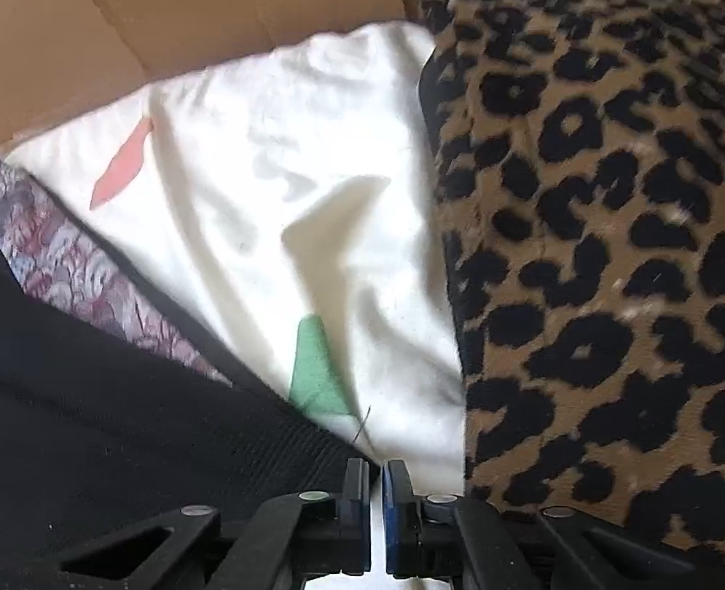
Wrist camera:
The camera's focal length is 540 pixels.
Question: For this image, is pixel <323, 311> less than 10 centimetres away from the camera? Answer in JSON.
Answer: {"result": false}

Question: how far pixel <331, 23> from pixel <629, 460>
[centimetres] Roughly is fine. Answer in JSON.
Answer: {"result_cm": 36}

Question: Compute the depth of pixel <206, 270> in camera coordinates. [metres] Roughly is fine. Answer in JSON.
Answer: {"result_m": 0.25}

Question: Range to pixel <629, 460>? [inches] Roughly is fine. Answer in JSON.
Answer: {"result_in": 5}

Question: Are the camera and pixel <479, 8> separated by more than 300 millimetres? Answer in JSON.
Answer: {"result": false}

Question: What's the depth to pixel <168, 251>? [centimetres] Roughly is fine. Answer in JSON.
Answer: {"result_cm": 27}

